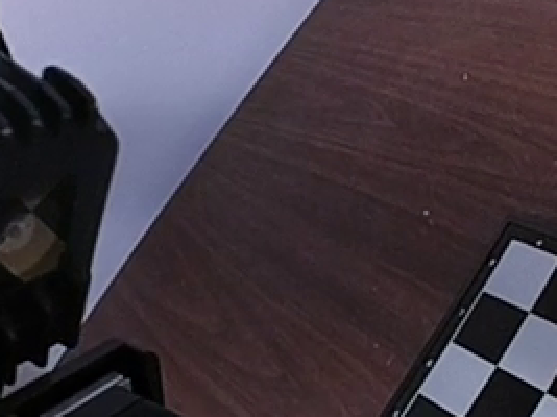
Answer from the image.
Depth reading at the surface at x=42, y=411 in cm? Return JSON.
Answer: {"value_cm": 15.0}
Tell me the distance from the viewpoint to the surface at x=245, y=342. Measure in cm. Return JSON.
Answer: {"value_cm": 48.3}
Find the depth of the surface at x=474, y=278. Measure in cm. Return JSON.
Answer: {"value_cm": 36.8}
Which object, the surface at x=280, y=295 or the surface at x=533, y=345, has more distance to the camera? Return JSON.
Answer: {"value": "surface at x=280, y=295"}
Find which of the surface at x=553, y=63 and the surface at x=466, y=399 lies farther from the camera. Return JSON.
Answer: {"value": "surface at x=553, y=63"}
